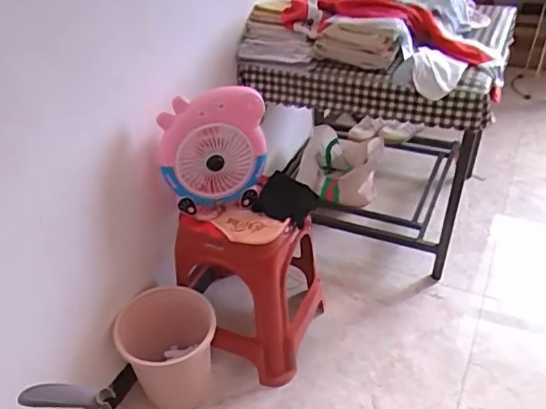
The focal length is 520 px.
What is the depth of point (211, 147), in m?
1.191
